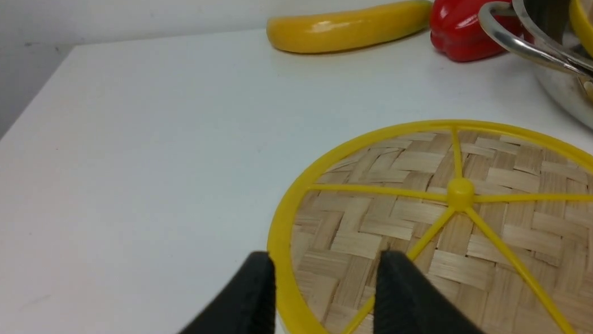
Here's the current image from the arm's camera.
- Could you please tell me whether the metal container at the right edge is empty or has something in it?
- It has something yellow in it.
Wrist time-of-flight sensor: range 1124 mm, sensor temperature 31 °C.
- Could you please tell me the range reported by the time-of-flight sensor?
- 1124 mm
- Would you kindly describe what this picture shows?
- A dark two-fingered gripper is over a white table with a round woven item trimmed in yellow, a long yellow vegetable-like object, a shiny red object and part of a metal container.
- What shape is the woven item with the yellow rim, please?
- Round and flat
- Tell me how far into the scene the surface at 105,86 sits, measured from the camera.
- 55.4 cm
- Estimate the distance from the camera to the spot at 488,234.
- 30.2 cm
